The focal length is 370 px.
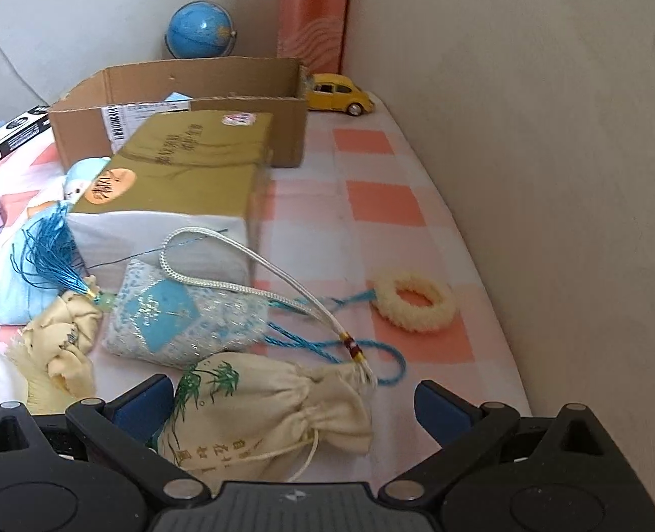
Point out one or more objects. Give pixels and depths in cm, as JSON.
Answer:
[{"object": "gold tissue pack", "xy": [188, 165], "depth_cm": 18.5}, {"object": "blue-silver sachet", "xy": [188, 321], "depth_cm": 16.1}, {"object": "cream scrunchie", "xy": [414, 301], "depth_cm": 20.8}, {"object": "cream drawstring pouch", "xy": [268, 417], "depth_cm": 11.1}, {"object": "yellow toy car", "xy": [341, 92], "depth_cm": 41.2}]

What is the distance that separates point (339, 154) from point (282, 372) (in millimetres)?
260

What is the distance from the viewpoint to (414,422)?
159 millimetres

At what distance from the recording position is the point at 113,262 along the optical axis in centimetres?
17.4

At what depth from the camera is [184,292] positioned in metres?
0.17

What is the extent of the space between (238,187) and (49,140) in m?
0.36

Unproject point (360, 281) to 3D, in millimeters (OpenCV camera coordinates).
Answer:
(19, 9, 221)

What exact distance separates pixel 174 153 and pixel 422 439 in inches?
7.74

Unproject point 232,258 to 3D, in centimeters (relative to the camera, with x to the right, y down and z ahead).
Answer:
(-4.5, -0.4, 17.6)

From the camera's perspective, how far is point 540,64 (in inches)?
6.72

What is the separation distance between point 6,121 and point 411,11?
62.55 inches

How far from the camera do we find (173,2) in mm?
925

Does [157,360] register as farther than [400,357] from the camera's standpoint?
No

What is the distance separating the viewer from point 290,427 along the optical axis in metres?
0.11

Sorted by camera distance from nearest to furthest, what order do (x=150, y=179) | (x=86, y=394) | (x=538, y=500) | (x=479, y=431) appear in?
(x=538, y=500) → (x=479, y=431) → (x=86, y=394) → (x=150, y=179)

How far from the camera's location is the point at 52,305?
0.15 meters

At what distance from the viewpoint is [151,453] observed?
2.43 inches

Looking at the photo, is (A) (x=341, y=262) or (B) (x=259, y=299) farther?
(A) (x=341, y=262)
